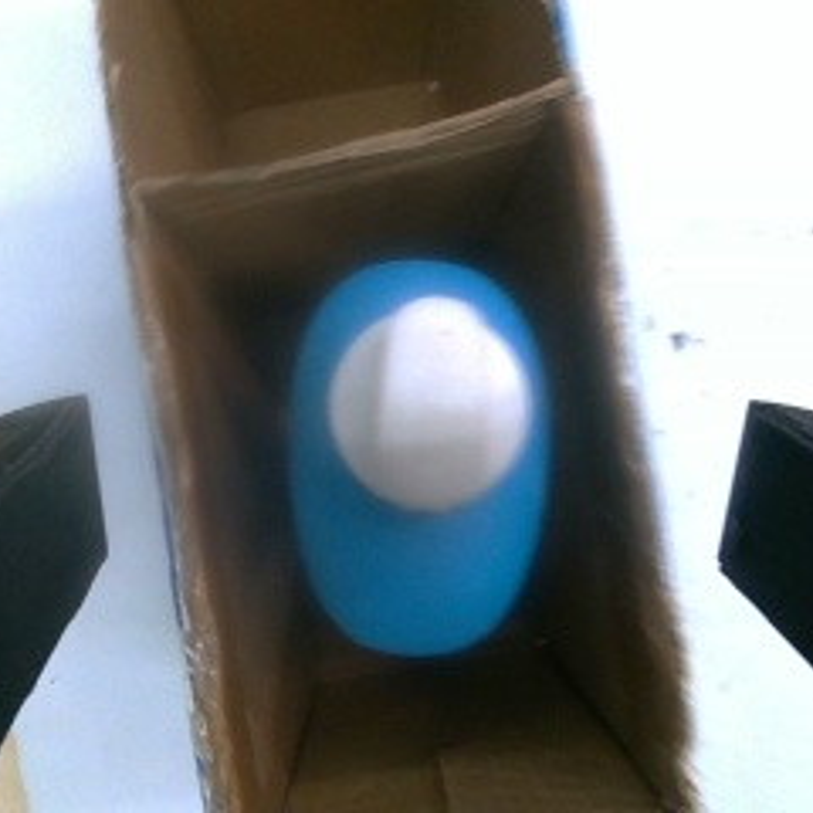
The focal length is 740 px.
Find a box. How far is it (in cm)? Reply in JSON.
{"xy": [442, 143], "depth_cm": 15.7}
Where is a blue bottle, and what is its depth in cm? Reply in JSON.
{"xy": [421, 398], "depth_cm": 11.8}
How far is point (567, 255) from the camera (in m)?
0.162
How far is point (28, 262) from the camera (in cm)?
33.5
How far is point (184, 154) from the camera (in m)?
0.218
